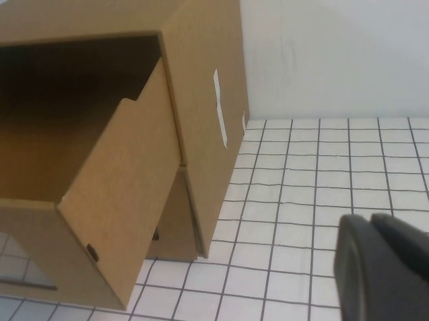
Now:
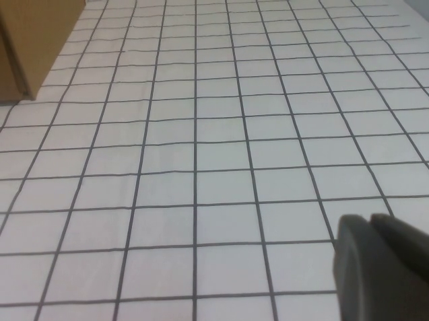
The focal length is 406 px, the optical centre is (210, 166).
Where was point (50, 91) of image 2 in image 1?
[220, 248]
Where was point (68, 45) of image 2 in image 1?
[231, 188]
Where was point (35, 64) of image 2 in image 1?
[209, 224]
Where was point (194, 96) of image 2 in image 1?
hidden
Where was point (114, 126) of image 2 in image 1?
[279, 307]
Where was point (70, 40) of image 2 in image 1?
[233, 181]
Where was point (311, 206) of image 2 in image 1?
out of view
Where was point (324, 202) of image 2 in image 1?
out of view
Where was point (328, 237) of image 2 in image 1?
out of view
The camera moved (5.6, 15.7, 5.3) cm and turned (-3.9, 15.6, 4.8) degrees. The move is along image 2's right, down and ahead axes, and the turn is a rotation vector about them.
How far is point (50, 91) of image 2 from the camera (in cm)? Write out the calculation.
Match in image 1: (220, 248)
Lens distortion: small
Corrected for the turn = (220, 248) rotated by (3.9, -15.6, -4.8) degrees = (114, 225)
Shift in y = 225 − 91 = 134 px
Pixels from centre = 225 − 166 = 59 px
Depth = (focal length × move down − pixels from centre × move ahead) ÷ shift = (406 × 15.7 − 59 × 5.3) ÷ 134 = (6374.2 − 312.7) ÷ 134 = 6061.5 ÷ 134 = 45.2 cm
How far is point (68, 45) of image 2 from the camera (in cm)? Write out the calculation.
Match in image 1: (231, 188)
Lens distortion: small
Corrected for the turn = (231, 188) rotated by (3.9, -15.6, -4.8) degrees = (120, 163)
Shift in y = 163 − 45 = 118 px
Pixels from centre = 163 − 166 = -3 px
Depth = (focal length × move down − pixels from centre × move ahead) ÷ shift = (406 × 15.7 − (-3) × 5.3) ÷ 118 = (6374.2 − (-15.9)) ÷ 118 = 6390.1 ÷ 118 = 54.2 cm
